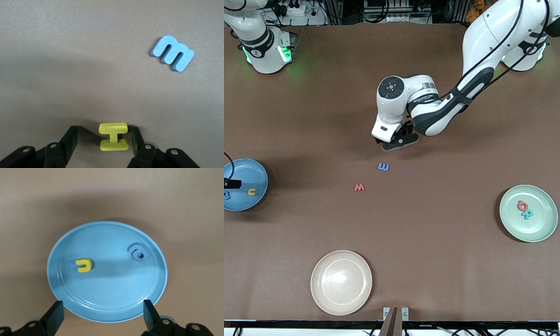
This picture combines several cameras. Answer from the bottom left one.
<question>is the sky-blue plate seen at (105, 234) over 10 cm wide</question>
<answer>Yes.</answer>
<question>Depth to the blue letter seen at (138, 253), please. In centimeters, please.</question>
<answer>22.4</answer>
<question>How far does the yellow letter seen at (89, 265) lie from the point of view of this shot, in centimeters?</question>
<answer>23.2</answer>
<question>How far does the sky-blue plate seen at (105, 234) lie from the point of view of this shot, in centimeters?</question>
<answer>21.4</answer>
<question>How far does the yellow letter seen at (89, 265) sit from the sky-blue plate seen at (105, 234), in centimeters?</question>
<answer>6.0</answer>
